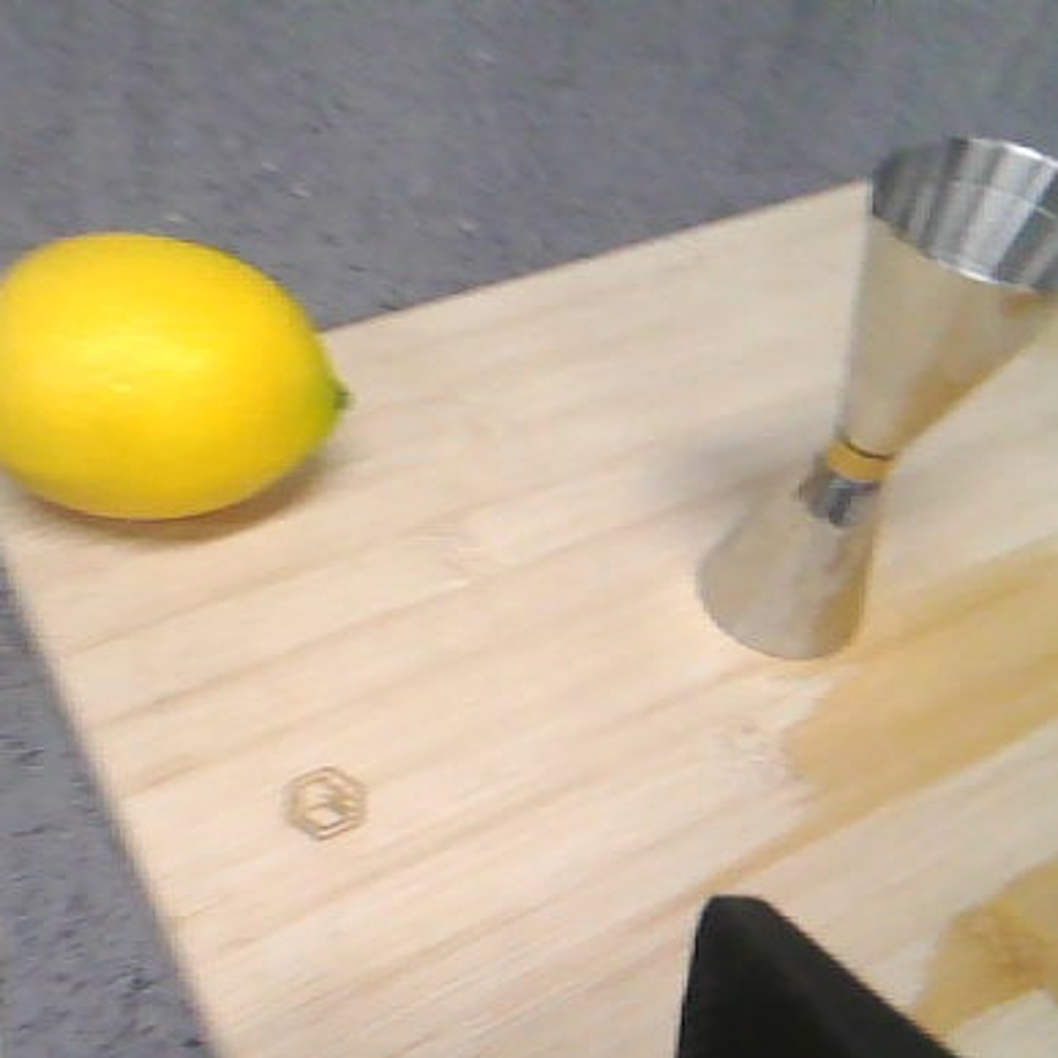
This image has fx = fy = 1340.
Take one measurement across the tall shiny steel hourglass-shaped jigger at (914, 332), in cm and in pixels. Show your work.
Physical span: about 12.1 cm
Edge pixels: (712, 611), (1042, 157)
Span in pixels = sqrt((1042 - 712)^2 + (611 - 157)^2) = 561 px
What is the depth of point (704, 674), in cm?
31.8
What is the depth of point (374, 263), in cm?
43.0
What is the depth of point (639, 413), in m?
0.374
